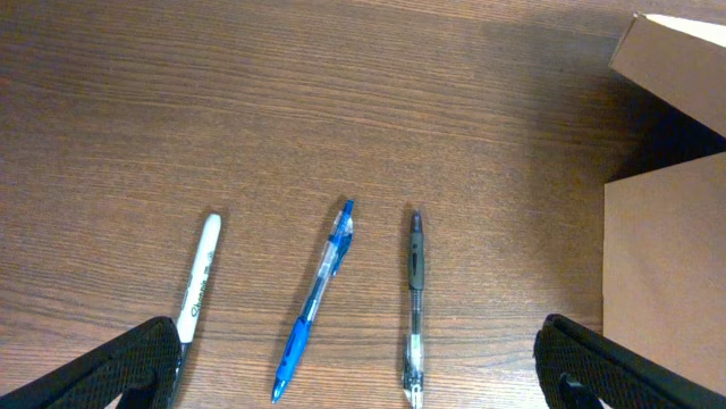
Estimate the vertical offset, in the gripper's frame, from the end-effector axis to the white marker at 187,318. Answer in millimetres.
down 100
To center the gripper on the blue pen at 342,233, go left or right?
left
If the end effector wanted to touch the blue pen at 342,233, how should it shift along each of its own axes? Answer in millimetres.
left 15, down 61, forward 155
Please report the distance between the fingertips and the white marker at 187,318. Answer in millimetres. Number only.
190
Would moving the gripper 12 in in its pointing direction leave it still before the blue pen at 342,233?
no
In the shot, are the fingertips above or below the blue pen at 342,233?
below
